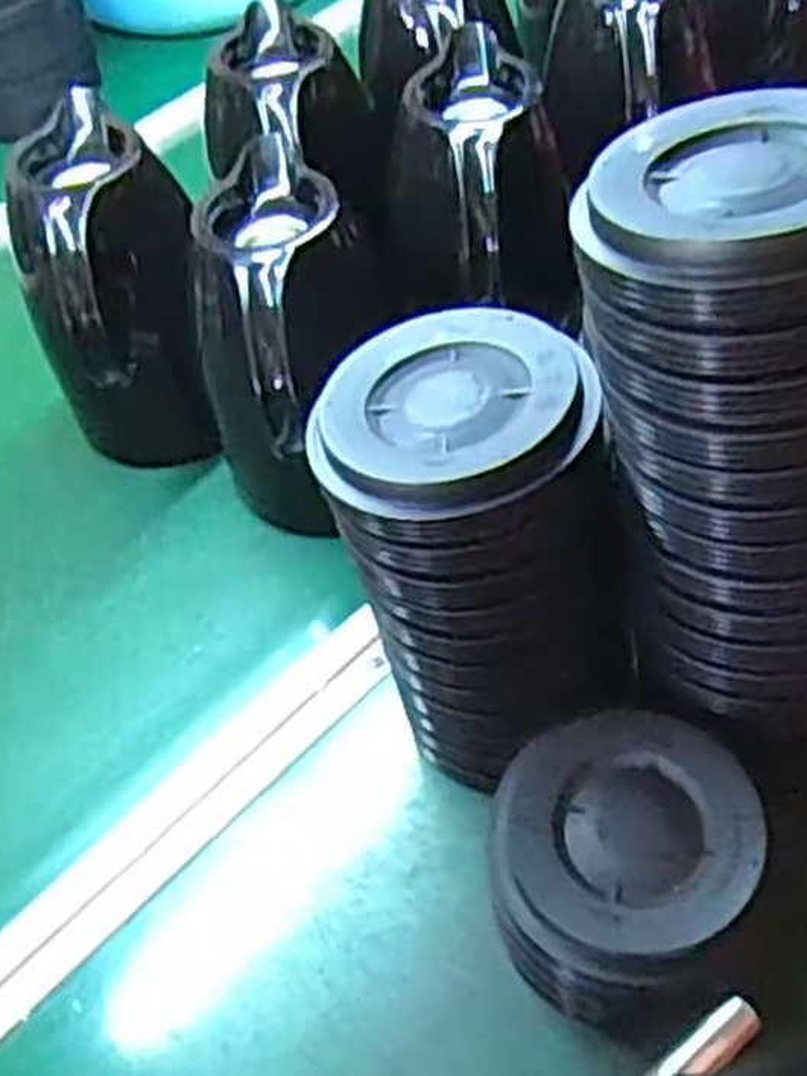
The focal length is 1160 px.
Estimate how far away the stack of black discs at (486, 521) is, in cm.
55.1
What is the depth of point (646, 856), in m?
0.477
